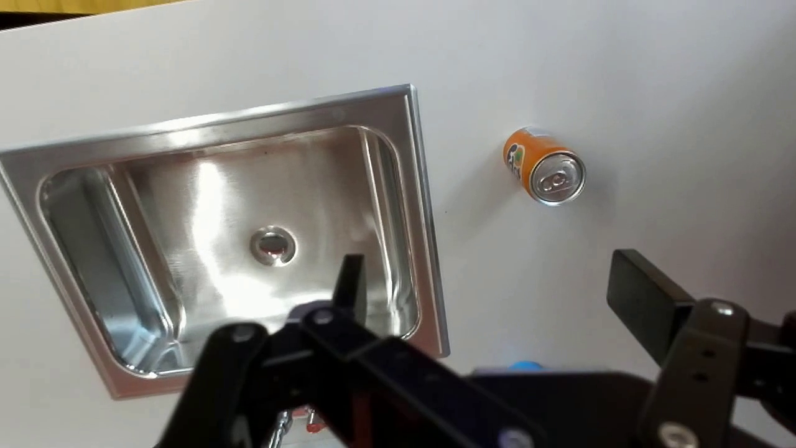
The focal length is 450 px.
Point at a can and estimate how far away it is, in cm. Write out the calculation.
Location: (545, 165)
Opposite edges: (523, 187), (564, 146)
Size in pixels = √((564 - 523)² + (187 - 146)²) = 58 px
Actual size ≈ 5.2 cm
Distance from the camera = focal length · actual size / size in pixels = 450 · 5.2 / 58 = 40.3 cm
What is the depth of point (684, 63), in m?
0.481
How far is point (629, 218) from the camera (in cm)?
55.3
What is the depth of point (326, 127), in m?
0.502
